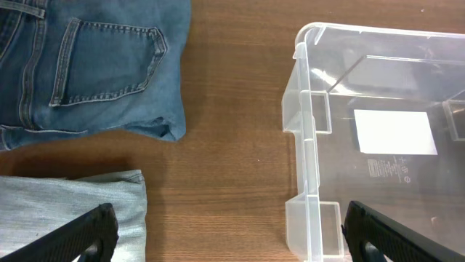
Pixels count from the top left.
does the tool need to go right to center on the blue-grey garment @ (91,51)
no

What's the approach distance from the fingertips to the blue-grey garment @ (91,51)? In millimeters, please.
roughly 287 mm

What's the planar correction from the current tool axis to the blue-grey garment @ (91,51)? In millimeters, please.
left 209 mm and up 26 mm

